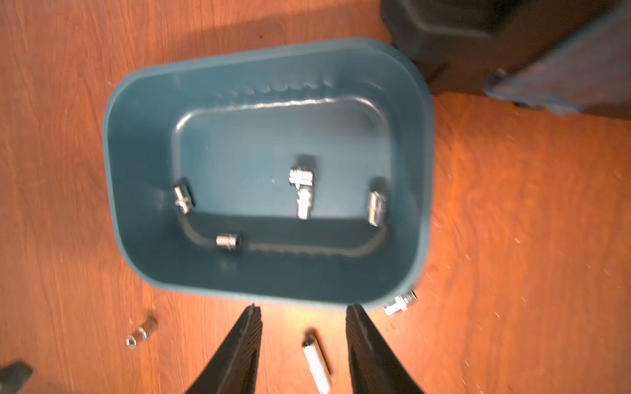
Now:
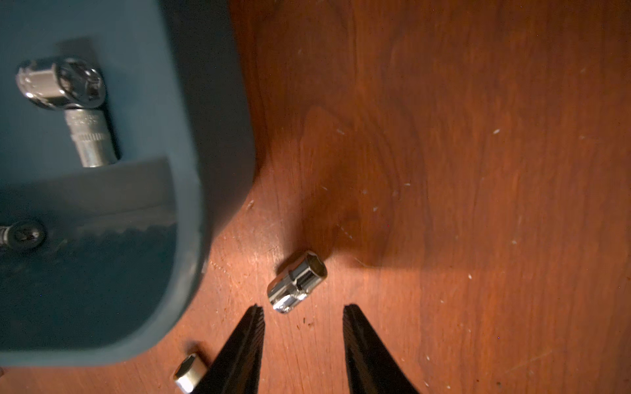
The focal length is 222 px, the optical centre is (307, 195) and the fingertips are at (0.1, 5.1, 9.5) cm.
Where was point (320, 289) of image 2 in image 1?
[408, 309]
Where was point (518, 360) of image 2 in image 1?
[522, 373]
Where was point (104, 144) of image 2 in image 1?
[309, 207]
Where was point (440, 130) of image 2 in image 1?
[488, 234]
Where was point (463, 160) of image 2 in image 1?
[498, 251]
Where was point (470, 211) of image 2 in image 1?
[500, 278]
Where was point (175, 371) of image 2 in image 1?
[300, 343]
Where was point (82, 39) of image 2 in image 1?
[312, 156]
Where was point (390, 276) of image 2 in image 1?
[451, 307]
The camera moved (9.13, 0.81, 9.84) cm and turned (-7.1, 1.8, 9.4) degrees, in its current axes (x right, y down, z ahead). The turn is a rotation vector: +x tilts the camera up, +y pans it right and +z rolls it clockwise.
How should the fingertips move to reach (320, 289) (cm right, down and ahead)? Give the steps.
Same point in image 1: (408, 309)
Lens distortion: small
With the camera's turn undone = (408, 309) rotated by (7.1, -1.8, -9.4) degrees = (409, 259)
Parallax in x = 409 - 320 = 89 px
Pixels from centre = 409 - 307 = 102 px
Depth = (focal length * move right - pixels from centre * move ahead) / parallax = (222 * 9.13 - 102 * 9.84) / 89 = (2026.86 - 1003.68) / 89 = 1023.18 / 89 = 11.5 cm
Right of the camera ~ 0.7 cm
Down from the camera ~ 4.6 cm
Offset = (right, down, depth) - fingertips = (0.7, 4.6, 11.5) - (0.1, 5.1, 9.5) = (0.6, -0.5, 2.0) cm
Would closing now pinch that exact spot? no
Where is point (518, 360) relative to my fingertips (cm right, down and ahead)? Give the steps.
Same point in image 1: (522, 373)
Lens distortion: small, but non-square pixels can throw off triangulation
Depth ~ 11.6 cm
Right of the camera ~ 11.1 cm
Down from the camera ~ 8.1 cm
Offset = (right, down, depth) - fingertips = (11.1, 8.1, 11.6) - (0.1, 5.1, 9.5) = (11.0, 3.0, 2.1) cm
Would closing now pinch that exact spot? no
